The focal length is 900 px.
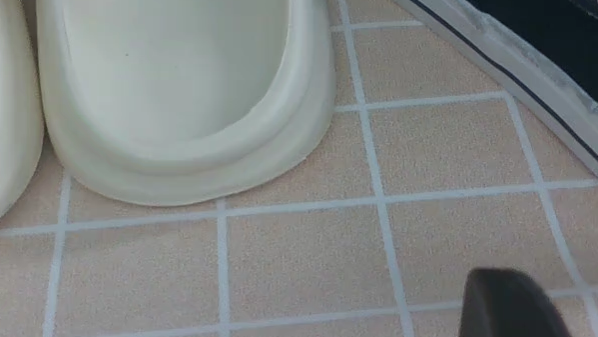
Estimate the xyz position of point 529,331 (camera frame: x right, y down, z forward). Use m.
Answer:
(0.024, 0.017, 0.098)

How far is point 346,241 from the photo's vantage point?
1.084ft

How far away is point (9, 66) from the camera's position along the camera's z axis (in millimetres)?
335

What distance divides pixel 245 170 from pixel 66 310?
0.081m

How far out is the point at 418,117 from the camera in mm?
370

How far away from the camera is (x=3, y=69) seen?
1.070 ft

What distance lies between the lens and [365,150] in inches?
14.14

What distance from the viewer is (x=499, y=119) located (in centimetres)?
36.8

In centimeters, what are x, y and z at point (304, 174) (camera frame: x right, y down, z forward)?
(0.2, 0.2, 35.2)

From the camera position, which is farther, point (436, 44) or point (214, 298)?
point (436, 44)

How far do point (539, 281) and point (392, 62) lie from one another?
121 mm

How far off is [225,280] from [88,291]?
0.049 meters

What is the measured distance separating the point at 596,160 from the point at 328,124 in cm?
9.9

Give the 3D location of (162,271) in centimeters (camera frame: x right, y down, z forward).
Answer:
(-4.9, 3.7, 32.5)

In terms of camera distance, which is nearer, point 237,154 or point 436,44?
point 237,154

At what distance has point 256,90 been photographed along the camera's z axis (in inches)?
14.00

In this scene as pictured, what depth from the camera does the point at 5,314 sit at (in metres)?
0.316

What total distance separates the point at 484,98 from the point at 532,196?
0.053 metres

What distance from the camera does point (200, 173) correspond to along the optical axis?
1.093ft

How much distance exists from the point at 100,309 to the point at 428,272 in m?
0.116
